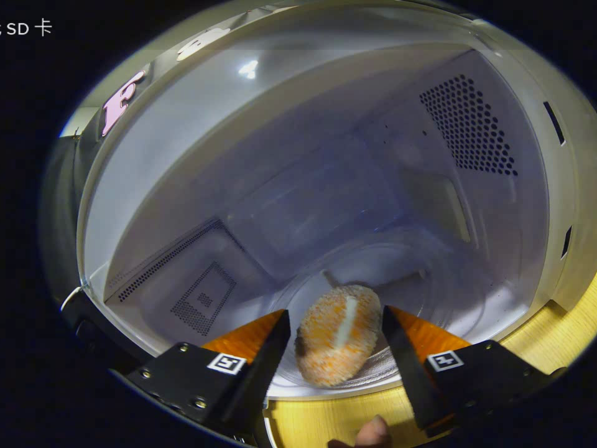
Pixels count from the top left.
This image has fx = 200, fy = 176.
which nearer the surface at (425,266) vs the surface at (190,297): the surface at (425,266)
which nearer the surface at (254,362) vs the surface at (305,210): the surface at (254,362)
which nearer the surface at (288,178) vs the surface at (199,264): the surface at (199,264)
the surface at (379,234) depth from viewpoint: 0.285 m
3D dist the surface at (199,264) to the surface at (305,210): 0.189 m
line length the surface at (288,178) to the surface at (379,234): 0.171 m
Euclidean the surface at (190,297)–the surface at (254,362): 0.172 m
